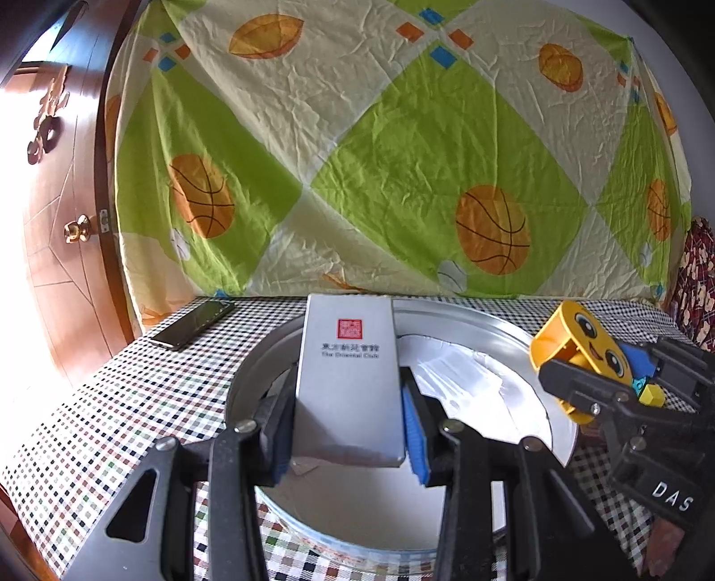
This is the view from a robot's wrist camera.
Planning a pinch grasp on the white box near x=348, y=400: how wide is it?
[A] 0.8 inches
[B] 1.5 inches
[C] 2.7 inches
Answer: B
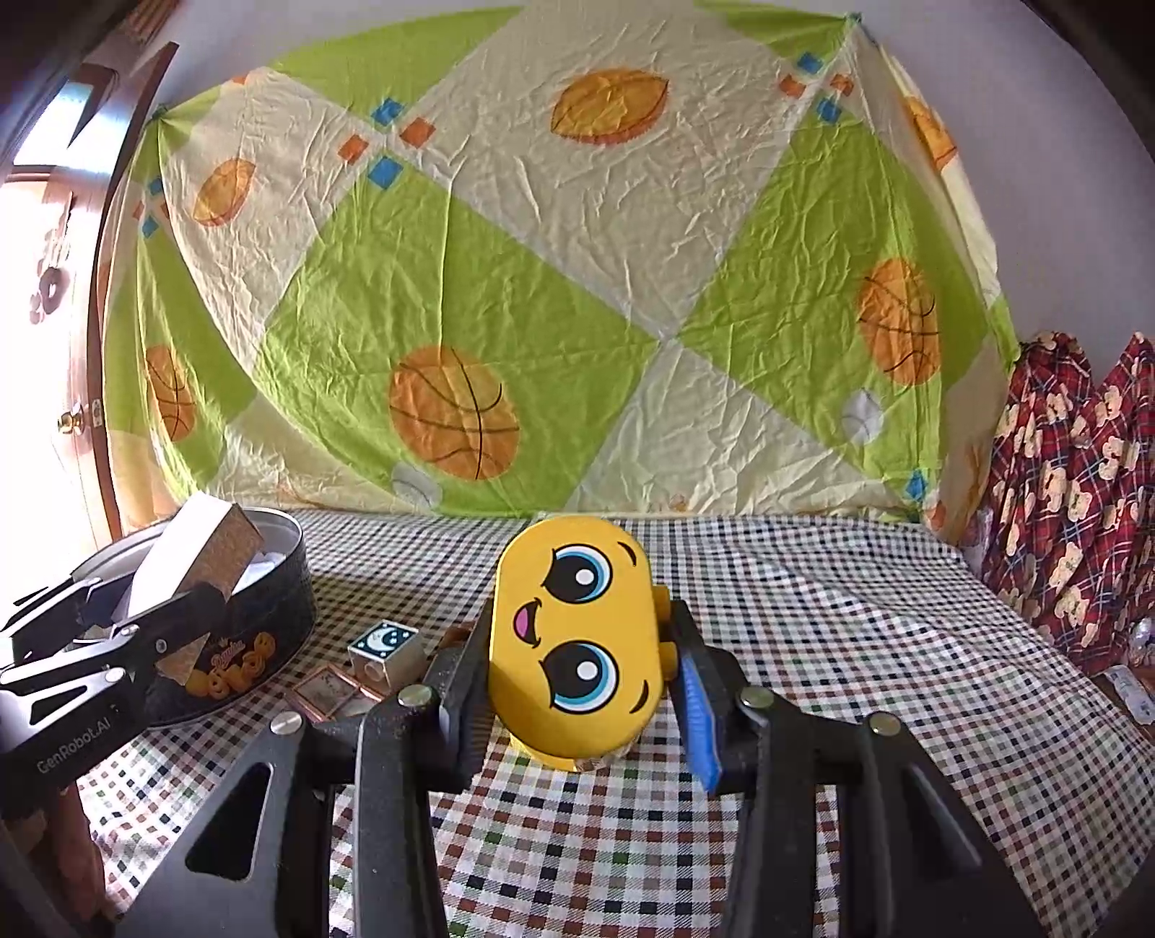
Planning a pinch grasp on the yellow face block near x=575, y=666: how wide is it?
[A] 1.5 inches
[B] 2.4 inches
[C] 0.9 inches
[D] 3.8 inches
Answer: A
